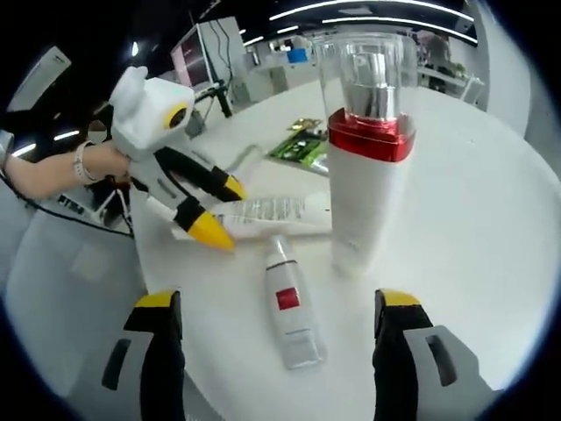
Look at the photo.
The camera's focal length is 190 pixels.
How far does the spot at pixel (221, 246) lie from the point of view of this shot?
The spot at pixel (221, 246) sits about 17.7 cm away.
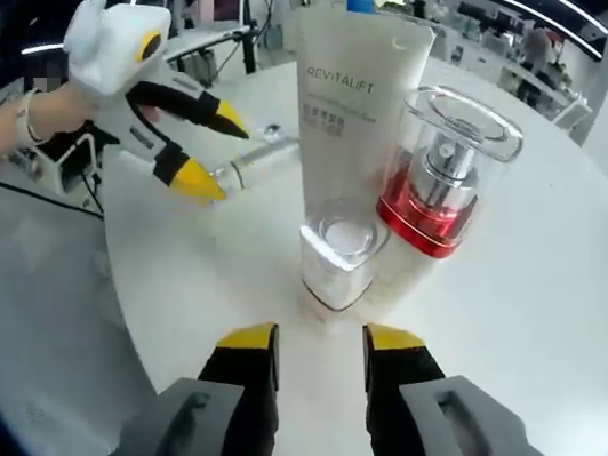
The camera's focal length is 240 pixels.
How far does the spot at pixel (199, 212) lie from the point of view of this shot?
The spot at pixel (199, 212) sits about 25.7 cm away.
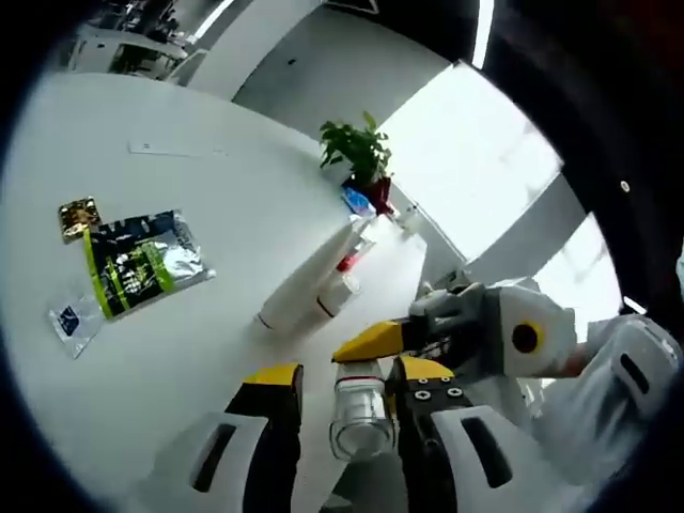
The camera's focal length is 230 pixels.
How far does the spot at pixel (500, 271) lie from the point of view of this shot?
The spot at pixel (500, 271) sits about 208.2 cm away.
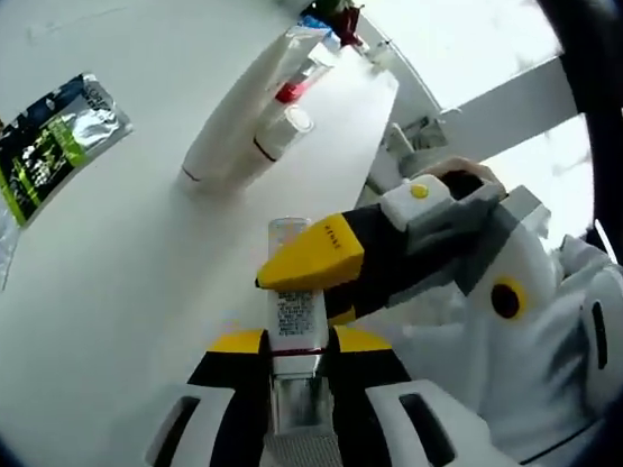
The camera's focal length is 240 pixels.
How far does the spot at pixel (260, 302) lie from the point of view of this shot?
The spot at pixel (260, 302) sits about 23.8 cm away.
